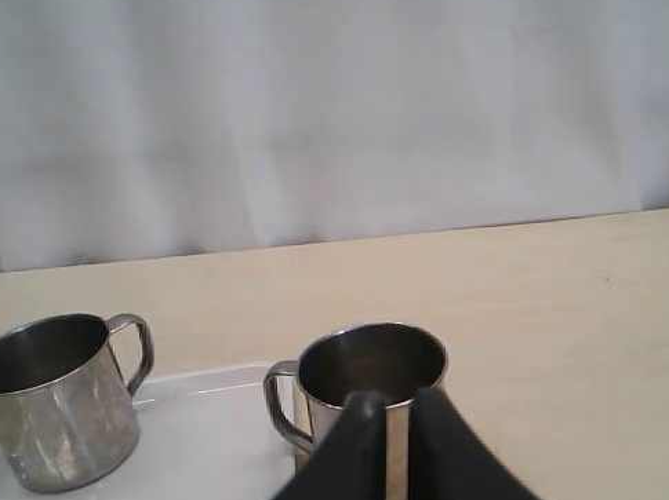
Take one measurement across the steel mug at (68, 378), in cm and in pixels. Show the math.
Physical size: about 11.0 cm
Edge pixels: (35, 321), (119, 465)
Size in the image = sqrt((119 - 35)^2 + (465 - 321)^2) = 167 px
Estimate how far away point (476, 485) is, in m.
0.082
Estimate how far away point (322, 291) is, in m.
0.623
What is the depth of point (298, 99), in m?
0.641
